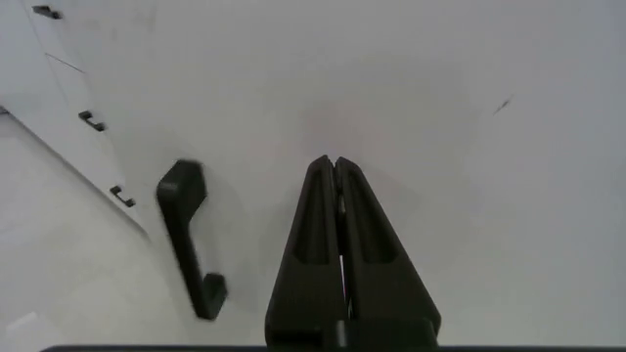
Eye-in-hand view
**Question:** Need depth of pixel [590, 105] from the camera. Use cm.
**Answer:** 16.1 centimeters

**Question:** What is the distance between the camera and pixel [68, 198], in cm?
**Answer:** 114.0 centimeters

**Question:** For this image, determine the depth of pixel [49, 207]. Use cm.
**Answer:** 110.5 centimeters

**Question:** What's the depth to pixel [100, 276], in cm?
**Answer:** 87.5 centimeters

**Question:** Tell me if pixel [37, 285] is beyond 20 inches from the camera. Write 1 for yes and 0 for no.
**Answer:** 1

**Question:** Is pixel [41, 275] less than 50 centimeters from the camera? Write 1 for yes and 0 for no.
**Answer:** 0

